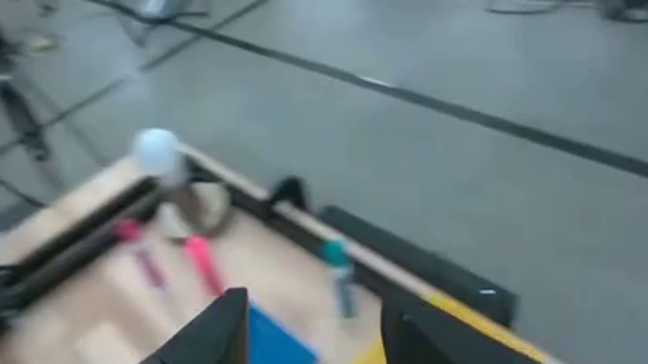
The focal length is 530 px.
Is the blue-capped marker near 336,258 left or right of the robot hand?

Right.

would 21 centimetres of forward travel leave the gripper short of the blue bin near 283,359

Yes.

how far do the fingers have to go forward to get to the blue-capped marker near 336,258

34.1 centimetres.

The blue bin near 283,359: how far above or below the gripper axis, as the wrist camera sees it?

Down by 26.2 centimetres.

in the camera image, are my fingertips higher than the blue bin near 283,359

Yes.

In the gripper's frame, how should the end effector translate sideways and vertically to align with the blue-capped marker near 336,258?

Right by 5.5 centimetres, down by 15.1 centimetres.

